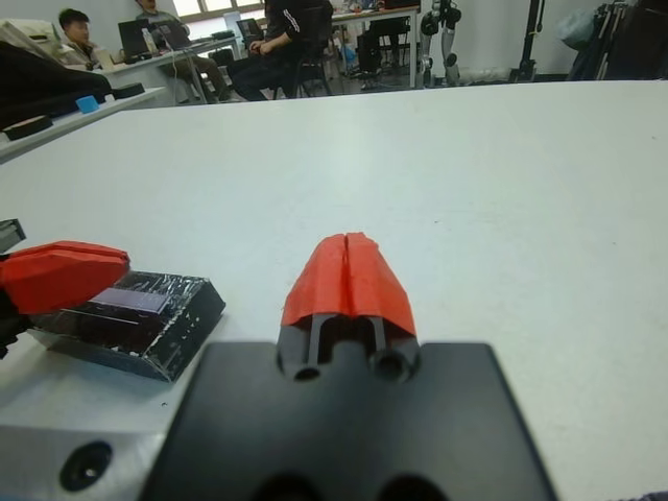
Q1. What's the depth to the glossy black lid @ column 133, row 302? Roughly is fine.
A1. Approximately 0.18 m.

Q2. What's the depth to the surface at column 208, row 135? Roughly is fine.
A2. Approximately 0.54 m.

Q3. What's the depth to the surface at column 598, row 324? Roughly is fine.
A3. Approximately 0.16 m.

